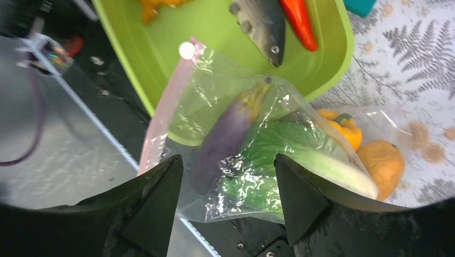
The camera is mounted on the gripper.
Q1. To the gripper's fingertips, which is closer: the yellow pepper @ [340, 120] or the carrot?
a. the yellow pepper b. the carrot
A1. a

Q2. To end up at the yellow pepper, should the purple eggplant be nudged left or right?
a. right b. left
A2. a

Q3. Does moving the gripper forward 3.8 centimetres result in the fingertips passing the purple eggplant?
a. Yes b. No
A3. b

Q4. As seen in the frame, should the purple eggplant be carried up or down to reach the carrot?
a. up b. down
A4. a

